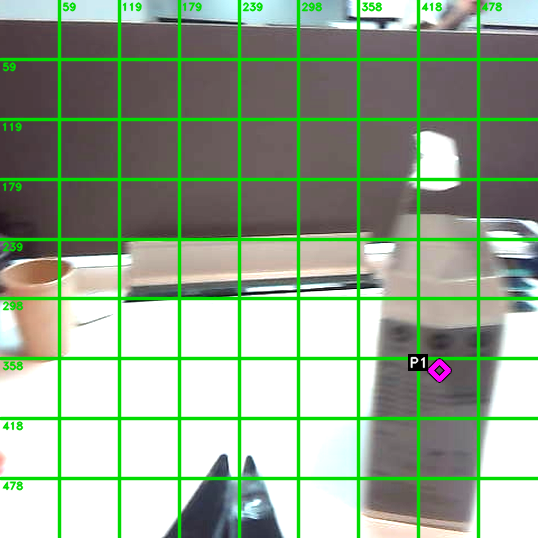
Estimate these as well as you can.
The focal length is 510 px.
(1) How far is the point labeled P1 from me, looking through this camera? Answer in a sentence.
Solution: In camera coordinates, the point labeled P1 has a depth of 0.308 meters.
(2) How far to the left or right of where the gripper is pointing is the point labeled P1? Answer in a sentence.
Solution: To line the gripper up with the point labeled P1, it needs to move 0.101 meters to the right.
